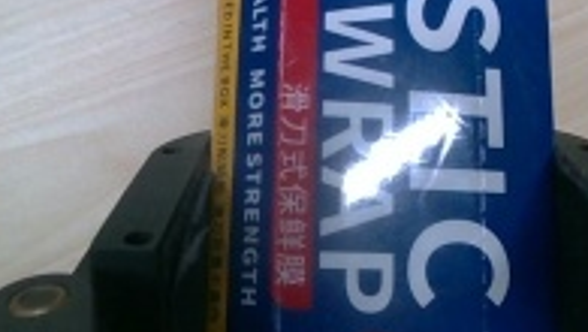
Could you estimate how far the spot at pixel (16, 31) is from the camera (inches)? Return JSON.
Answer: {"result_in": 9.0}
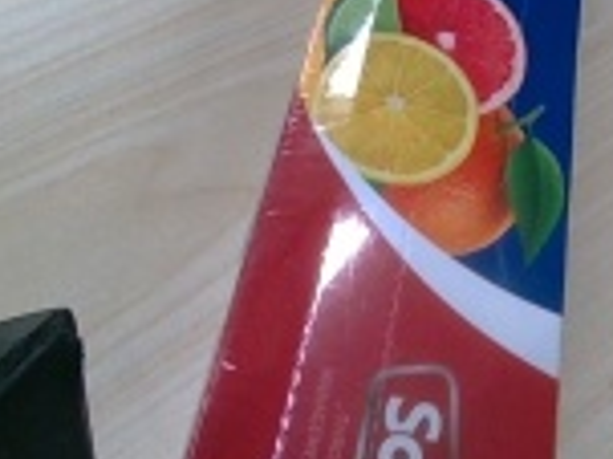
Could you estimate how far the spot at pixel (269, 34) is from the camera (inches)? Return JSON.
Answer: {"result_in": 9.0}
